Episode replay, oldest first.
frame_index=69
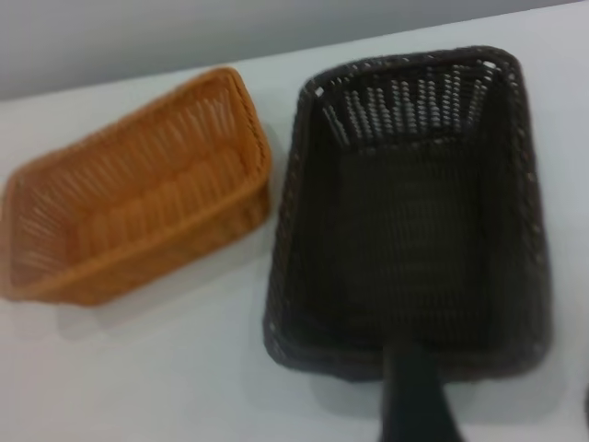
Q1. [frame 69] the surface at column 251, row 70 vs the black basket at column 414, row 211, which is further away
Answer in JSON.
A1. {"answer": "surface at column 251, row 70"}

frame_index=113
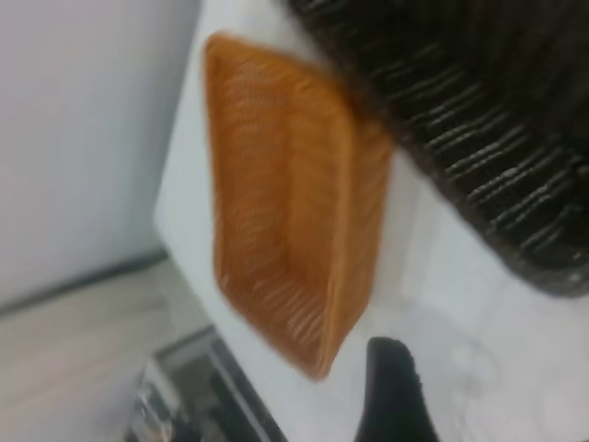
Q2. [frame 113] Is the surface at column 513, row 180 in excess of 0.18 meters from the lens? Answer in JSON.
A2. {"answer": true}

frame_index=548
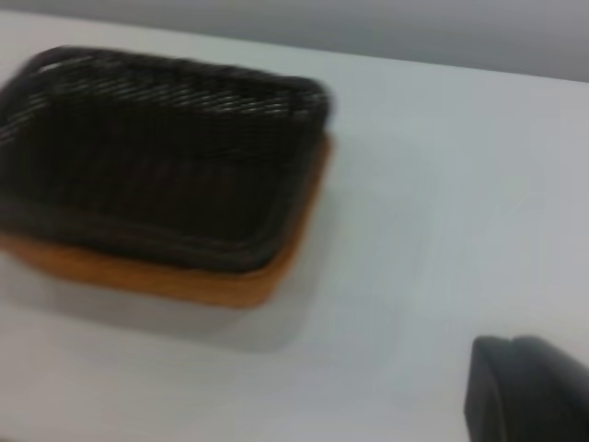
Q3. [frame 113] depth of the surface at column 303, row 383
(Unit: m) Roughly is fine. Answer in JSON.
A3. {"answer_m": 0.75}

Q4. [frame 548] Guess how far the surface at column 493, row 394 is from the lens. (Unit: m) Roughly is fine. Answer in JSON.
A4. {"answer_m": 0.11}

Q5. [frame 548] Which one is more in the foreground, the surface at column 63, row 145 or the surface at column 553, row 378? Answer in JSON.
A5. {"answer": "surface at column 553, row 378"}

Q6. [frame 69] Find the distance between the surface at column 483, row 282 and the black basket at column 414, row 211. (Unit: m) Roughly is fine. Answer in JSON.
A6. {"answer_m": 0.10}

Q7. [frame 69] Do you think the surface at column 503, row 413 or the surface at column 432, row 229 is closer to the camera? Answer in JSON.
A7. {"answer": "surface at column 503, row 413"}

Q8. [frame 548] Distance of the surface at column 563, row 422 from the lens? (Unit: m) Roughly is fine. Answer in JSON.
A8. {"answer_m": 0.09}

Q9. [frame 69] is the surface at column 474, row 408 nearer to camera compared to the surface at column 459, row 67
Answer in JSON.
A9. {"answer": true}

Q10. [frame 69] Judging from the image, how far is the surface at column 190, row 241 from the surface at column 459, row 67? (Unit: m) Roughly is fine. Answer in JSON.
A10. {"answer_m": 0.30}

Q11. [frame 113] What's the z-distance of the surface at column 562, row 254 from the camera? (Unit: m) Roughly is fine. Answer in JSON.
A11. {"answer_m": 0.29}

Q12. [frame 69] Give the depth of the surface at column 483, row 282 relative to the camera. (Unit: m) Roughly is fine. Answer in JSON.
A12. {"answer_m": 0.48}

